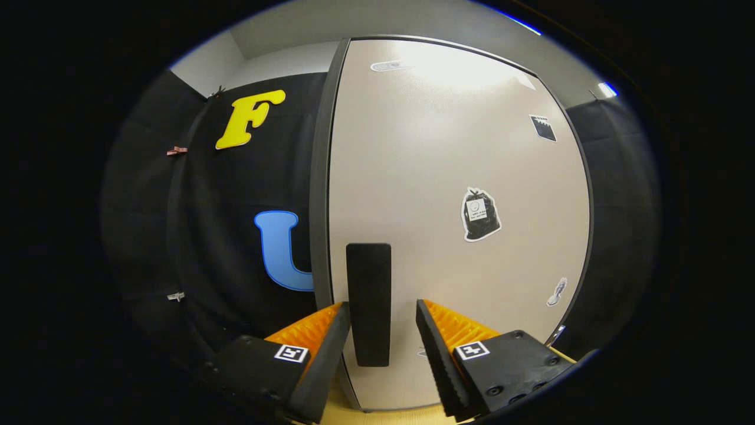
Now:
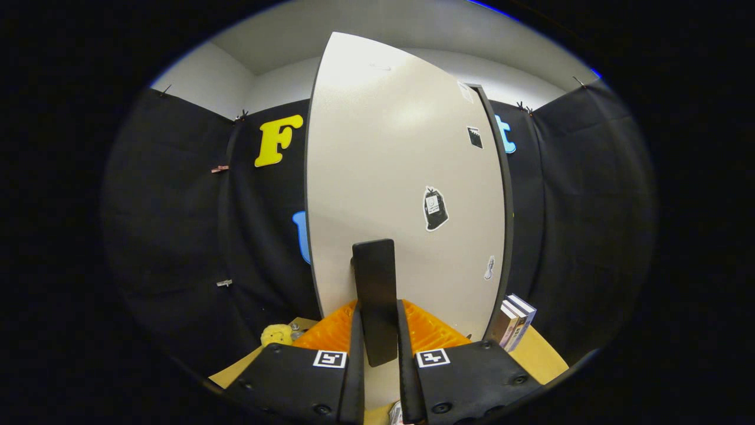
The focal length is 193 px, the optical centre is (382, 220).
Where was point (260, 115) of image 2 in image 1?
[237, 91]
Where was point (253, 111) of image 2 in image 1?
[232, 87]
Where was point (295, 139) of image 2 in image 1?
[271, 116]
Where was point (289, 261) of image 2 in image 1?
[247, 274]
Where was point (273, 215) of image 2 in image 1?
[229, 214]
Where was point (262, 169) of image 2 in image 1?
[225, 152]
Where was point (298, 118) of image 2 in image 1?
[280, 93]
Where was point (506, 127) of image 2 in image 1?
hidden
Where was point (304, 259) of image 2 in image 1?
[267, 273]
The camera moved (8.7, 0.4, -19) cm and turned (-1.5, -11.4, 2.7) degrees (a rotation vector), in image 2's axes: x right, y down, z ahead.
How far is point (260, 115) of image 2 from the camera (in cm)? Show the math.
Match in image 1: (237, 91)
Lens distortion: too large to triangulate
Depth ~ 80.1 cm
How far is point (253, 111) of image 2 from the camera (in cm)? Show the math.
Match in image 1: (232, 87)
Lens distortion: too large to triangulate
Depth ~ 82.7 cm
